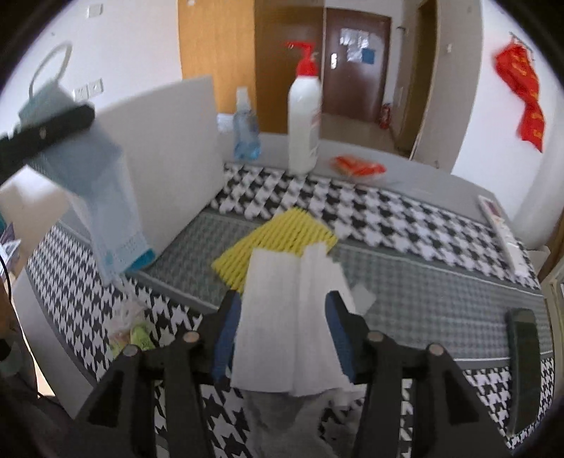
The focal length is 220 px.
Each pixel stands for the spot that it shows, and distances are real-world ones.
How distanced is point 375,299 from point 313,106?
0.24m

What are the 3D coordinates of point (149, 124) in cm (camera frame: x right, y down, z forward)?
(-11.5, -10.1, 14.2)

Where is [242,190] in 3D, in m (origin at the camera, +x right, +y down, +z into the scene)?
(-0.055, -0.069, 0.292)

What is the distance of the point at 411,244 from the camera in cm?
22.1

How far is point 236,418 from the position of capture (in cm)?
11.1

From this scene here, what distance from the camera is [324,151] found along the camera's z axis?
378mm

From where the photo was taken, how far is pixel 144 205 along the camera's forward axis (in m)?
0.17

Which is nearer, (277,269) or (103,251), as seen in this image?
(103,251)

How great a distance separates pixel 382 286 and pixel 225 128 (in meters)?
1.25

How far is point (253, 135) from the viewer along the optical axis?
33.5 cm

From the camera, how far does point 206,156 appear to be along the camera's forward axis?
0.24 meters

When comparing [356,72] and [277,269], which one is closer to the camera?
[277,269]

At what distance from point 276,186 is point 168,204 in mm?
150

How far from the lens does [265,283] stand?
17.3 centimetres

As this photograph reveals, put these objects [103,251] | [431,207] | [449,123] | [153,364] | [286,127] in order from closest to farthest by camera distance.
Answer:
[153,364] < [103,251] < [431,207] < [449,123] < [286,127]

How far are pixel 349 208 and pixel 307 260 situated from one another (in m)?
0.11

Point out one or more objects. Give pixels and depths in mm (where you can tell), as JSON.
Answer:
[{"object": "white folded tissue", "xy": [286, 317], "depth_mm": 156}, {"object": "mask", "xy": [105, 204], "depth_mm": 100}, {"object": "remote", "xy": [501, 231]}, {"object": "dark phone", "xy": [523, 355]}, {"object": "red-pump bottle", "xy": [305, 116], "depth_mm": 251}, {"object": "white foam box", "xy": [165, 147], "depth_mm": 171}]

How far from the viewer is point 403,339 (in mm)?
149
